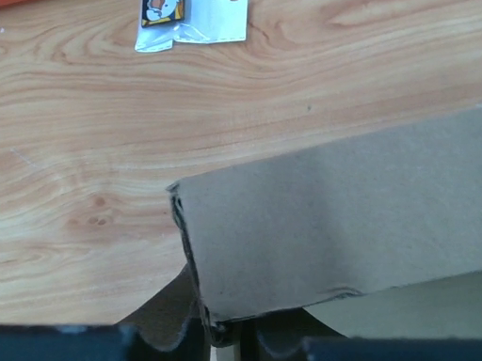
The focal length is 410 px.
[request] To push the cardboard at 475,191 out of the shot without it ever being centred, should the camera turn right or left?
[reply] Left
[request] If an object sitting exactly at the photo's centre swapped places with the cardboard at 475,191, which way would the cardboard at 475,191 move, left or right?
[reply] Left
